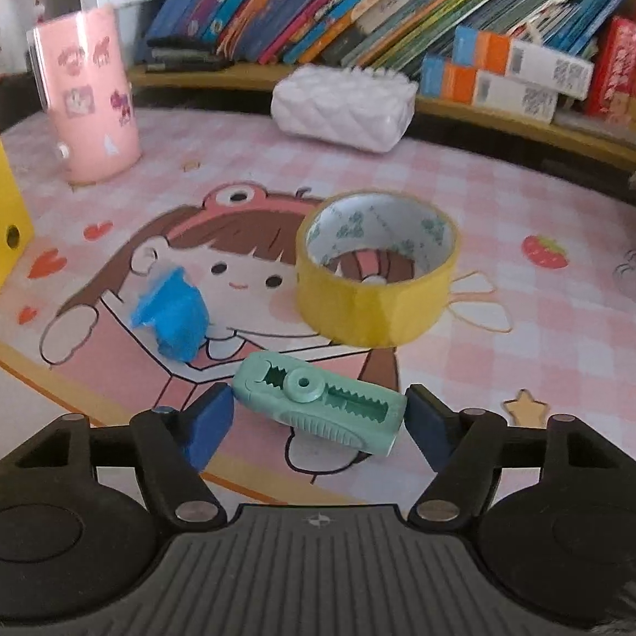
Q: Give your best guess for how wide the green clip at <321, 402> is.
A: Roughly 2.2 cm.
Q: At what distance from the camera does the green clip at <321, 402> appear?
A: Roughly 13.2 cm.
